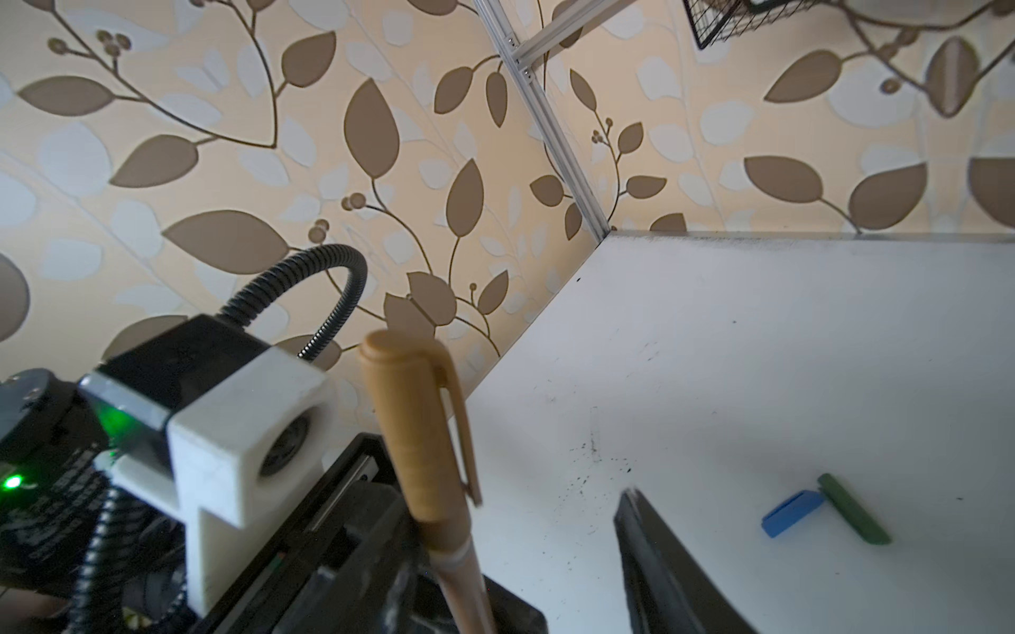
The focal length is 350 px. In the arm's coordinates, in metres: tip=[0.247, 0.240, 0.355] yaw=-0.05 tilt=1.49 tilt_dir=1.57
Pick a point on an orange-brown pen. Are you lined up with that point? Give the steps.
Orange-brown pen: at (407, 366)
Spot straight below the gripper: (516, 510)
Gap right in the image: about 0.010 m, ignoring height (the point only appears left of the landing spot because of the viewpoint)
Gap up in the image: about -0.004 m
Image right, in the arm's axes = (cos(yaw), sin(yaw)) = (cos(-0.05), sin(-0.05)) = (0.999, -0.050)
Image up, in the arm's axes = (-sin(yaw), cos(yaw)) = (0.050, 0.999)
Move = gap right * image right + gap up * image up = 0.010 * (0.999, -0.050) + (-0.004) * (0.050, 0.999) = (0.010, -0.004) m
Target = tip + move = (0.247, 0.240) + (0.010, -0.004) = (0.257, 0.236) m
Distance to move = sqrt(0.010^2 + (-0.004)^2) = 0.011 m
Lined up (within 0.02 m)? 0.011 < 0.02, so yes
